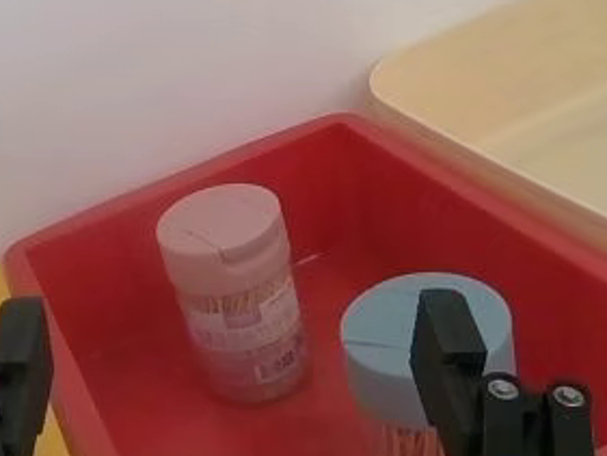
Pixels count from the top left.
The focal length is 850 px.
Prompt: What's the distance to pixel 234,416 from the camera position?
Response: 376mm

Prompt: Camera-to-pixel 359,191 range?
Response: 448mm

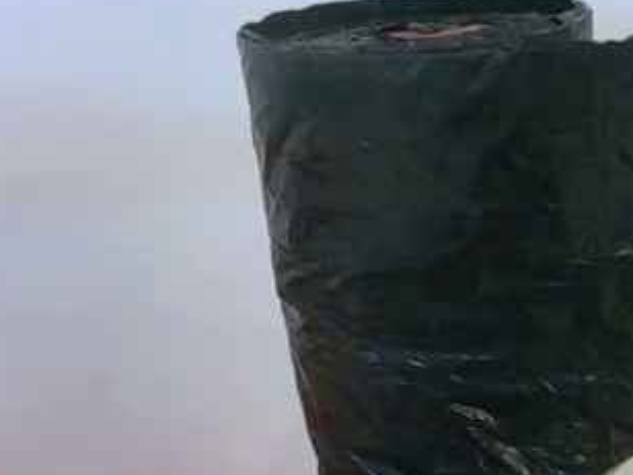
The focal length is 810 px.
Prompt: What's the distance to pixel 572,451 from the camera position?
Response: 107mm

Prompt: Camera-to-pixel 623,50 range?
Response: 81mm

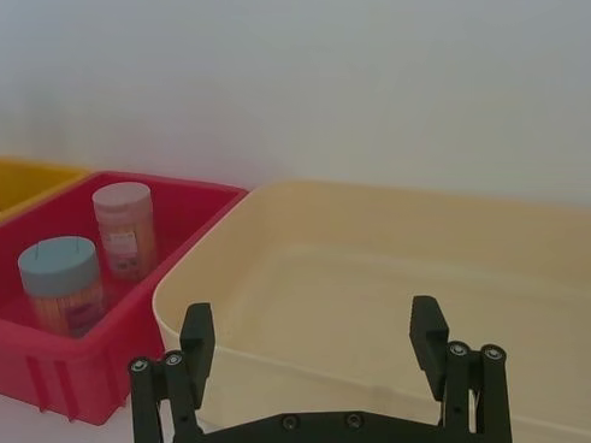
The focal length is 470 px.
Prompt: What's the distance to pixel 317,3 from the camera position?
Response: 396mm

Prompt: Camera-to-pixel 359,254 range?
Response: 464mm

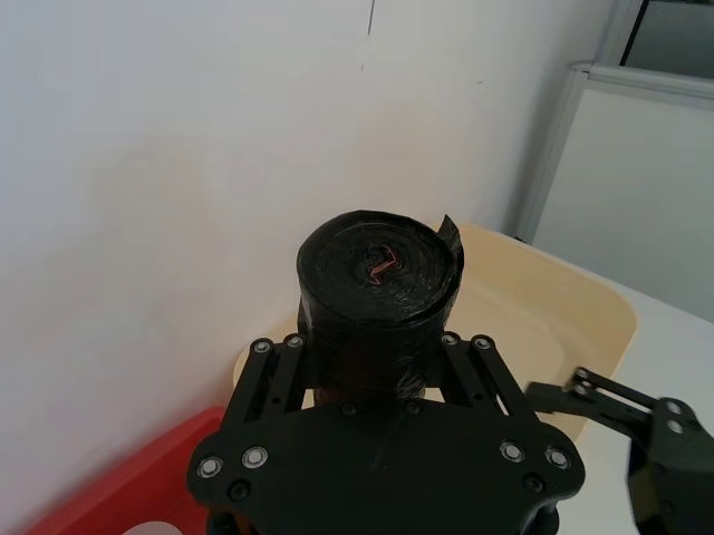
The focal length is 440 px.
Prompt: What's the distance to pixel 345,255 from the camera position?
Response: 135mm

Prompt: Camera-to-pixel 684,343 range?
Response: 544mm

